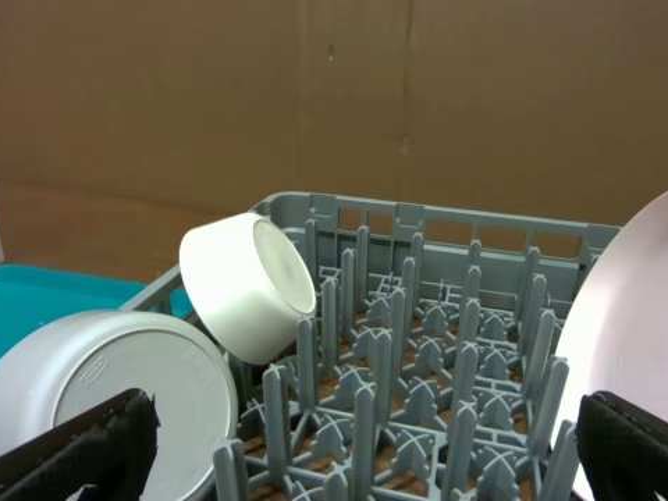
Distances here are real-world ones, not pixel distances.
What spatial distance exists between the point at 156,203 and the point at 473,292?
0.558m

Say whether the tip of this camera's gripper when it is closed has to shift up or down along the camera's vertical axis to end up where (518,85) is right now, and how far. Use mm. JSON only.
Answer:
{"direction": "up", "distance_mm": 228}

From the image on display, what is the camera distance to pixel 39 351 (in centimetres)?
20.1

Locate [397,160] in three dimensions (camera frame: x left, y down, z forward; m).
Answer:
(-0.086, -0.120, 0.601)

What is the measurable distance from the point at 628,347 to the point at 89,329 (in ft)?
0.988

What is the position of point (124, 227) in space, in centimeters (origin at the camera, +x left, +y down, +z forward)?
(29.8, -3.3, 66.8)

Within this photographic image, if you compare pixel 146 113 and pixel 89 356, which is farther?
pixel 146 113

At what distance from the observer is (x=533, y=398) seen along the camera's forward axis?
12.86 inches

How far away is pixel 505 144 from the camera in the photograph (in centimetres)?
54.4

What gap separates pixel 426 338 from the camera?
374mm

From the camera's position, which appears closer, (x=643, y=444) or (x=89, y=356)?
(x=643, y=444)

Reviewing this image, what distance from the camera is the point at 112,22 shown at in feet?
2.199

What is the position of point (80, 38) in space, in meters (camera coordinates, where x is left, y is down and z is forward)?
(0.379, -0.318, 0.699)

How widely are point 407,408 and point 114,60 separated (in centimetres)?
66.3

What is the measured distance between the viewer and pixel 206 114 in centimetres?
67.4

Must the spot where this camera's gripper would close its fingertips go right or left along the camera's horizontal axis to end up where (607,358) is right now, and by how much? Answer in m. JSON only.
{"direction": "right", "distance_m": 0.169}

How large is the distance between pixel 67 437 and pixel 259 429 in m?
0.256

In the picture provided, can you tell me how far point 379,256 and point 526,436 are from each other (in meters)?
0.245

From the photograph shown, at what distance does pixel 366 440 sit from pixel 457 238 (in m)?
0.273

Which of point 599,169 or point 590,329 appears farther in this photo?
point 599,169

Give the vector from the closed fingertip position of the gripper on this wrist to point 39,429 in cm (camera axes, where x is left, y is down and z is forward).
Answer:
(11.8, 3.4, 8.5)

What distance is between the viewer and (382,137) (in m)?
0.595

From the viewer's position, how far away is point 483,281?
468 mm

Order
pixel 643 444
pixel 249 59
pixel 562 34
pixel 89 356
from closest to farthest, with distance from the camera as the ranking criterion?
pixel 643 444
pixel 89 356
pixel 562 34
pixel 249 59

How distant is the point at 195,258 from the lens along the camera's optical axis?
0.313 meters

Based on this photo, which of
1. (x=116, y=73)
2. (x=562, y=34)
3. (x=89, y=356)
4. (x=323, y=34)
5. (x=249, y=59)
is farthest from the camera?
(x=116, y=73)

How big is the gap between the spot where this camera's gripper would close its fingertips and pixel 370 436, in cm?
18.3
